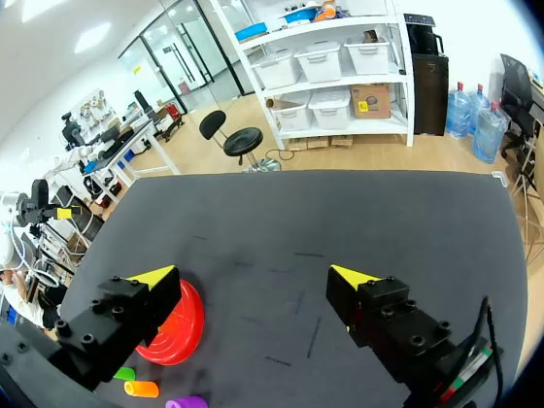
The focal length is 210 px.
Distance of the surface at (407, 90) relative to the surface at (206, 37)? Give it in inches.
136.9 inches

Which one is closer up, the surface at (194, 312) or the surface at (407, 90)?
The surface at (194, 312)

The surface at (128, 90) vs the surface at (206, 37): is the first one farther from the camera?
Yes

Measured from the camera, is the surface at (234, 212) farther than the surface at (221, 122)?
No

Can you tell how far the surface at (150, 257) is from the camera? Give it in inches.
16.1 inches

